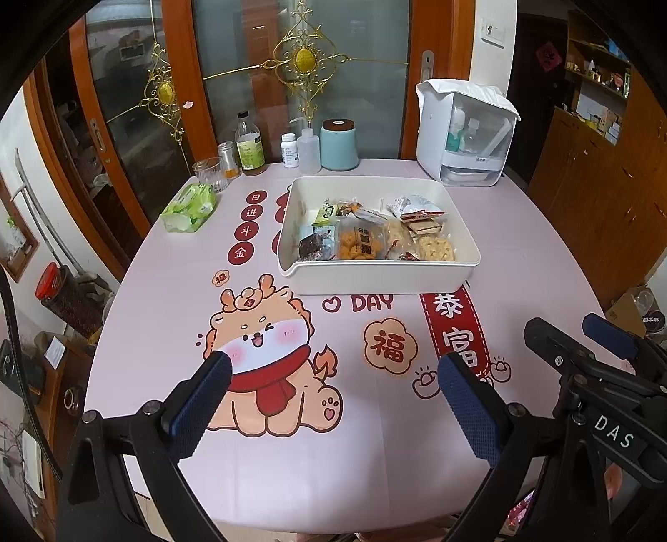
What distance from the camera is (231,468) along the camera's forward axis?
0.245 meters

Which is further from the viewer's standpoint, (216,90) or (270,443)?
(216,90)

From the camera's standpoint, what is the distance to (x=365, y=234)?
40.1 cm

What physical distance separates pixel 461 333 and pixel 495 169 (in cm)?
51.9

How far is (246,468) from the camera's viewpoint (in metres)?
0.247

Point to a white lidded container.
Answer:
(466, 134)

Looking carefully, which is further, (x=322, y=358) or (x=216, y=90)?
(x=216, y=90)

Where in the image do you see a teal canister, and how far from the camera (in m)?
(339,144), 0.599 m

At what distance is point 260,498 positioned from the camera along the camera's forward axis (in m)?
0.222

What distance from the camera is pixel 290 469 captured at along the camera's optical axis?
250 mm

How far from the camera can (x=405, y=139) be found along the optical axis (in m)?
0.684

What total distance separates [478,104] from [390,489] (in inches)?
30.35

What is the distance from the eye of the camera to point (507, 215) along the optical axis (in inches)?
21.62

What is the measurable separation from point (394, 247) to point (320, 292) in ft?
0.464

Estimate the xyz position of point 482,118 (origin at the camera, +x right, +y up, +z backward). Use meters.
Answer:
(0.385, 0.420, -0.470)

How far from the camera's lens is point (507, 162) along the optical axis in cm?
228.8

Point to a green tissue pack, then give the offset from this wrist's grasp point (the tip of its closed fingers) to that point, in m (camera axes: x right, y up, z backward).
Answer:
(190,207), offset (-0.334, 0.213, -0.396)

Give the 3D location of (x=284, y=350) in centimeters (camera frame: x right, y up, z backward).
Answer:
(-6.6, -9.6, -35.2)

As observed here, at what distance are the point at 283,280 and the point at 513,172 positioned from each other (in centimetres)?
308.5

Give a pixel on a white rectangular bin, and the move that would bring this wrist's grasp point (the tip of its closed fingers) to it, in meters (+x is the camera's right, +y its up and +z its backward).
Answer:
(374,280), offset (0.064, 0.038, -0.243)
